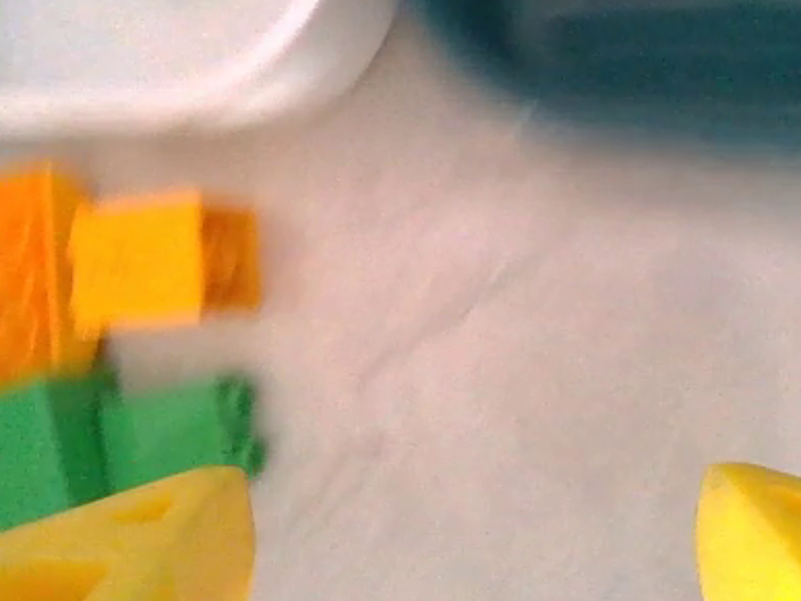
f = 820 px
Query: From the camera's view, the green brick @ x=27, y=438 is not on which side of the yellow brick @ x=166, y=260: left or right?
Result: right
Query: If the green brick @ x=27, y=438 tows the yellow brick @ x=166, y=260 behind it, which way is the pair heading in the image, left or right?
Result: left
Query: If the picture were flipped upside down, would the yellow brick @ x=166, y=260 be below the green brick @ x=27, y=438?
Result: yes
